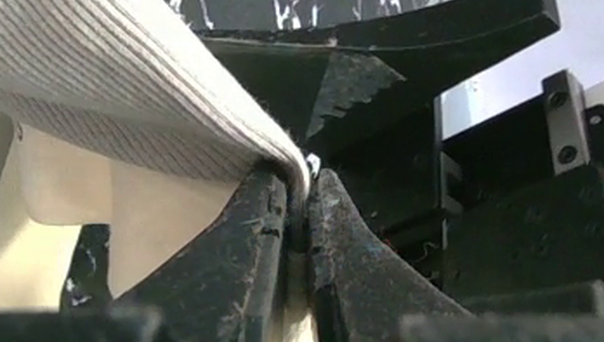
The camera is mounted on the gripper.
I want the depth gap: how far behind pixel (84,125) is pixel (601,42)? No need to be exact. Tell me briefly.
Approximately 53 cm.
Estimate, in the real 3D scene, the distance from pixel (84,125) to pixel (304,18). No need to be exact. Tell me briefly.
Around 28 cm, point to point.
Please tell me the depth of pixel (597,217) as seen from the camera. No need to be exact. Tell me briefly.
About 19 cm.
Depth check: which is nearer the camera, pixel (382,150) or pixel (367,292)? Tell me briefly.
Going with pixel (367,292).
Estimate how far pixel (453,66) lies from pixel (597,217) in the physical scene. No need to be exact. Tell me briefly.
My estimate is 7 cm.
